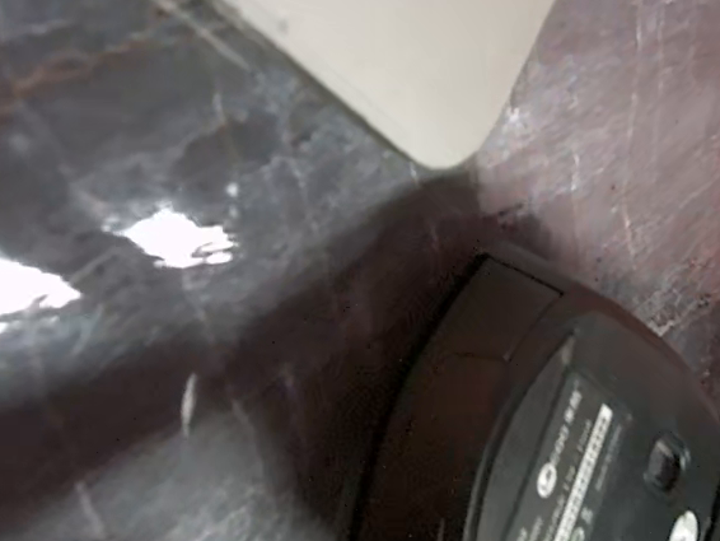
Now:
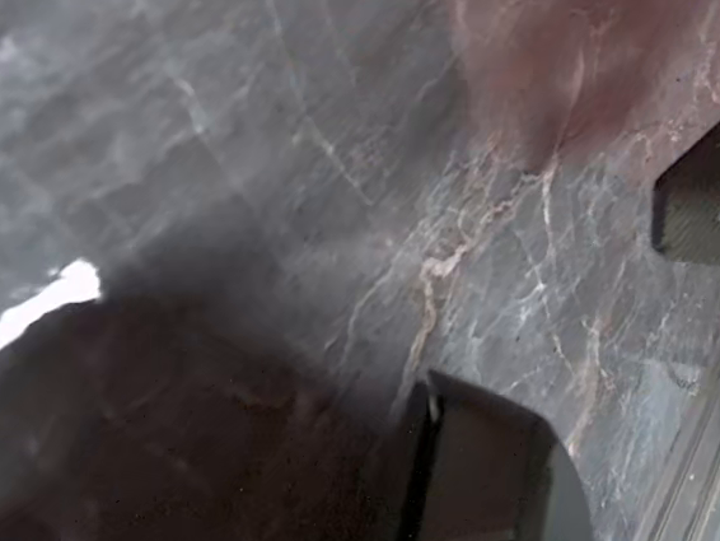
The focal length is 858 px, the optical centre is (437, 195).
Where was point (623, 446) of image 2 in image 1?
hidden
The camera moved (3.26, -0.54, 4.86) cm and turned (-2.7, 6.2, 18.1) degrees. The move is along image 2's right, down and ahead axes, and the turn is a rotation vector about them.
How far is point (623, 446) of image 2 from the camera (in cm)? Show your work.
In image 1: hidden, so can't triangulate
Estimated depth: about 24.3 cm
